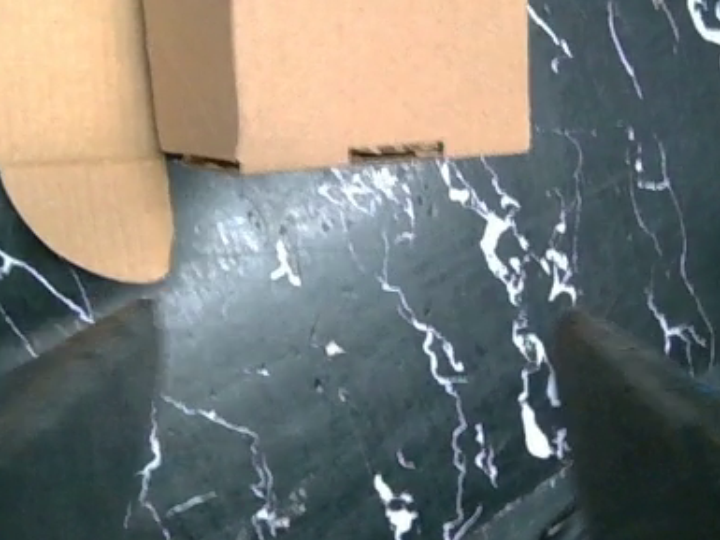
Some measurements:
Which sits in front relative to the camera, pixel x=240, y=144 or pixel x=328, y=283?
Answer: pixel x=240, y=144
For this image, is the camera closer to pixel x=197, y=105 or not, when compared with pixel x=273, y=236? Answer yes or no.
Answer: yes
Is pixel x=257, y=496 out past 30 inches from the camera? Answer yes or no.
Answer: no
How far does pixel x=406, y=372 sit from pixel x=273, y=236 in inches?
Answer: 2.8 inches
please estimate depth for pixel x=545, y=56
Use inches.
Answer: 11.6 inches
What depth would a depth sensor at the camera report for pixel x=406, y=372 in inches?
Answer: 11.6 inches
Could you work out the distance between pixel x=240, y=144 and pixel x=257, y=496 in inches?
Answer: 5.3 inches
